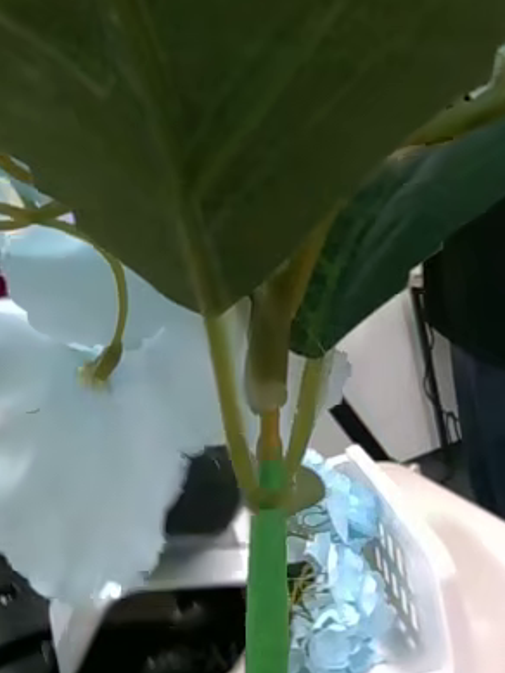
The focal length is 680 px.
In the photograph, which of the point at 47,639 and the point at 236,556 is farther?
the point at 47,639

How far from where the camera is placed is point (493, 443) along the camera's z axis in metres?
1.037

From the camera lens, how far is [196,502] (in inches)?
5.68

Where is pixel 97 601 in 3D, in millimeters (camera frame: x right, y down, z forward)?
(-30, 51, 127)

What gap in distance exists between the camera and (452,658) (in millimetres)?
472

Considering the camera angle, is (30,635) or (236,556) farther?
(30,635)

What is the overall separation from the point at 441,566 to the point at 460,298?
0.575 m

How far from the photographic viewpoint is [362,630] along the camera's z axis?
1.754 ft

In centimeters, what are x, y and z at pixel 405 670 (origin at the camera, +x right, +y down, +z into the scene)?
(12.5, 27.2, 52.9)

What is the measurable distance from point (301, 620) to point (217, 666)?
1.379ft

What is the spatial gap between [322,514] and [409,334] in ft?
5.904

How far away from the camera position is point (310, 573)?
23.42 inches

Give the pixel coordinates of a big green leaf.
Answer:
(242, 44)

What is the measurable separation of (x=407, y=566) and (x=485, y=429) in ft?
1.834

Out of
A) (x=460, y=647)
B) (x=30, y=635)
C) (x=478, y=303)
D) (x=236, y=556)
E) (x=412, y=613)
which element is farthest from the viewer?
(x=478, y=303)

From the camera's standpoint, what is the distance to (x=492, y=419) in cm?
102.3

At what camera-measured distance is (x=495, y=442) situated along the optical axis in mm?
1031

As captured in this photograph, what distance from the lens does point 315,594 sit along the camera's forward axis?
0.571 meters
